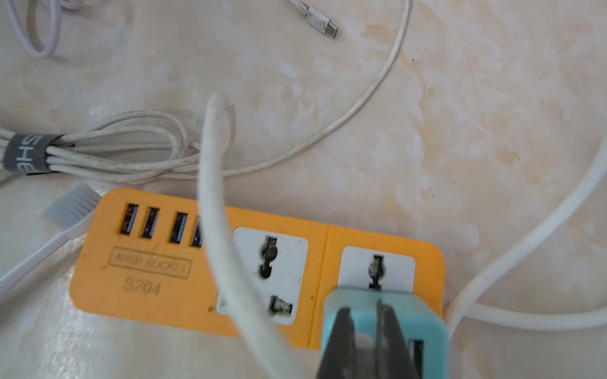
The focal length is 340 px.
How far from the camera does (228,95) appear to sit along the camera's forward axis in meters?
0.213

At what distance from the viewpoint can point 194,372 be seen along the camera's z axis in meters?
0.185

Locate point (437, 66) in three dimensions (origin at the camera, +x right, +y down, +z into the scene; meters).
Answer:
(0.090, -0.077, 0.207)

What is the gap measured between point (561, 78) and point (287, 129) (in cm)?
18.9

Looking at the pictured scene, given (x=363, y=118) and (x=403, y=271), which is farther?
(x=363, y=118)

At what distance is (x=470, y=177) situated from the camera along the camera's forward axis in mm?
191

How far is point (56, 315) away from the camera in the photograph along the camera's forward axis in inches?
7.71

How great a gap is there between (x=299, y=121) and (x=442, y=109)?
0.091 metres

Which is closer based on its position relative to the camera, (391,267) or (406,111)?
(391,267)

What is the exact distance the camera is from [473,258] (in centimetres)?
18.3

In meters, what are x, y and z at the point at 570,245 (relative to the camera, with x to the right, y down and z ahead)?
(0.155, 0.031, 0.179)

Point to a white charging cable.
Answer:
(224, 225)

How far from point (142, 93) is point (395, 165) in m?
0.156

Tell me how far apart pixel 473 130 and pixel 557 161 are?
0.183 feet

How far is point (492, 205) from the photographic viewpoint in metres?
0.187

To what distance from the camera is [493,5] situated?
0.702ft

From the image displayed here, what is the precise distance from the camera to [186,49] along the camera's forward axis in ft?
0.727

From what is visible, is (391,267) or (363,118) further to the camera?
(363,118)
